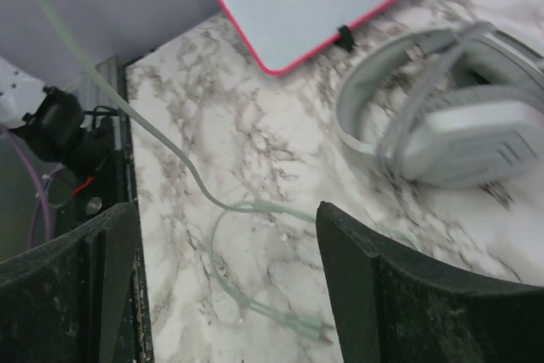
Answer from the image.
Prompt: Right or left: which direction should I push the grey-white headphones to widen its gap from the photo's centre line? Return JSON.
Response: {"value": "right"}

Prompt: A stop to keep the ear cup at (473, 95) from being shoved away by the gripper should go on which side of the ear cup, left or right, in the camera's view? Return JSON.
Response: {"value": "right"}

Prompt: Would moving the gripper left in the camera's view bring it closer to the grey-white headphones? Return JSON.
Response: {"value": "no"}

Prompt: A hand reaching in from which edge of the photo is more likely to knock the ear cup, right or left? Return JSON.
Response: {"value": "right"}

